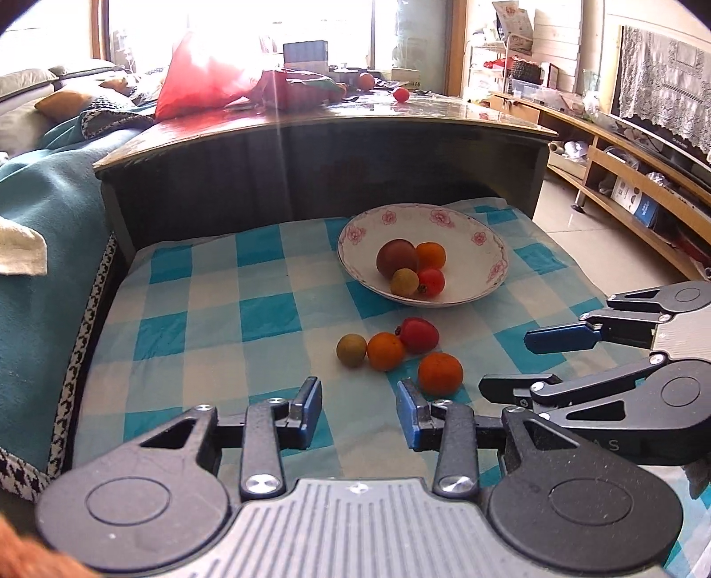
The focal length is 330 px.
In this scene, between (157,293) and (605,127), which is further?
(605,127)

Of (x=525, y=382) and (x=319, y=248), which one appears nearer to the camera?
(x=525, y=382)

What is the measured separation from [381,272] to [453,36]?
9.606 ft

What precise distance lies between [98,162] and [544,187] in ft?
5.464

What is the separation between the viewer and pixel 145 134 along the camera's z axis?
382 millimetres

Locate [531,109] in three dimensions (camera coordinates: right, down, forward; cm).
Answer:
(87.4, -100.5, 127.6)

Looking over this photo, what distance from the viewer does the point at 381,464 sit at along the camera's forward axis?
207 millimetres

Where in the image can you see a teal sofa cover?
(49, 231)

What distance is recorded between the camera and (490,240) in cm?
34.9

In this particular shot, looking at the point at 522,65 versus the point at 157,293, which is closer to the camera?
the point at 157,293

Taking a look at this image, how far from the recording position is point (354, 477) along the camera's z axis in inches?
7.86

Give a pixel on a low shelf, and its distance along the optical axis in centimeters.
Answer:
(629, 213), 93.8 centimeters

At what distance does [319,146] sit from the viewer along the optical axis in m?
0.345

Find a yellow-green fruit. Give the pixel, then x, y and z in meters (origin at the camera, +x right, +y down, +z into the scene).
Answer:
(350, 351), at (-0.005, 0.033, 0.259)

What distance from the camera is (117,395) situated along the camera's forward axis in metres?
0.224

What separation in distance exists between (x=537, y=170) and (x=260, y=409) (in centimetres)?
54.1

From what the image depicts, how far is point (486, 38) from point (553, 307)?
7.219 ft

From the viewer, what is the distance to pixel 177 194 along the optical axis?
33.4 cm

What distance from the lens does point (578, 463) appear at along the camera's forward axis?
0.188 ft

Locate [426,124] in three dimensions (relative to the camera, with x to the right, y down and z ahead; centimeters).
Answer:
(8.4, -22.4, 35.2)

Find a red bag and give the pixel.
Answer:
(199,75)

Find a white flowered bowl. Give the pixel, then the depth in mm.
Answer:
[482,262], 345 mm

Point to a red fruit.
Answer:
(419, 335)
